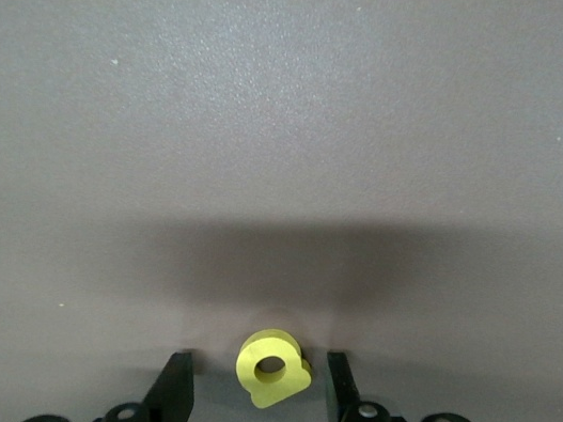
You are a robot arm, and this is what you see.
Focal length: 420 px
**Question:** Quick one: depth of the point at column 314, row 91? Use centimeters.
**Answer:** 14.4 cm

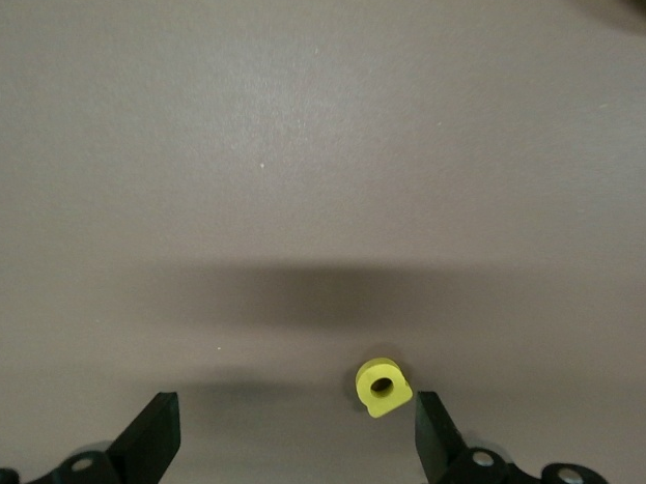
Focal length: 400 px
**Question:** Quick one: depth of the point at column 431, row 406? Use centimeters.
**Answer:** 13.4 cm

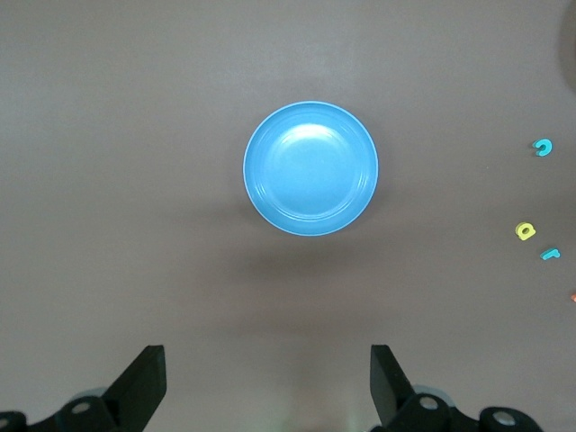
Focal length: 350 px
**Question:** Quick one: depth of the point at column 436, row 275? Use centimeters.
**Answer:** 57.4 cm

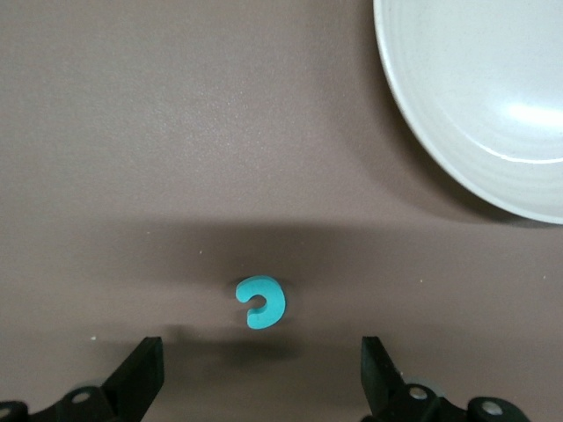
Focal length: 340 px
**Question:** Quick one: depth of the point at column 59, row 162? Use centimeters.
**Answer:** 15.6 cm

